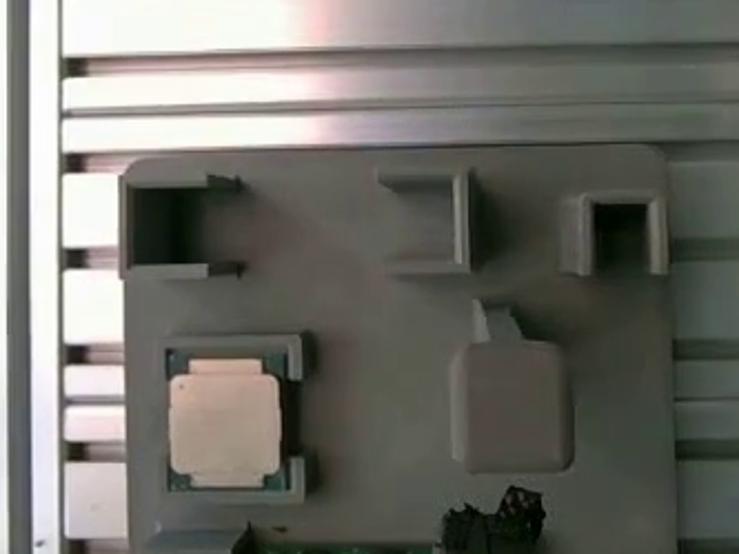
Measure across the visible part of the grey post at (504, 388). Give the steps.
Actual size ≈ 2.8 cm
Endpoints: (452, 390), (569, 386)
Size in the image = √((569 - 452)² + (390 - 386)²) = 117 px
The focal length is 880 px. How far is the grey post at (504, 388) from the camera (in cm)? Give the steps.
Distance = focal length × actual size / size in the image = 880 × 2.8 / 117 = 21.1 cm
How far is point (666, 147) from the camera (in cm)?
35.4
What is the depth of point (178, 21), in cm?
36.4
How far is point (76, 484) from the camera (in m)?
0.361
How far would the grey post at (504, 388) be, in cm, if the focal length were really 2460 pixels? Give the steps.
Distance = focal length × actual size / size in the image = 2460 × 2.8 / 117 = 58.9 cm
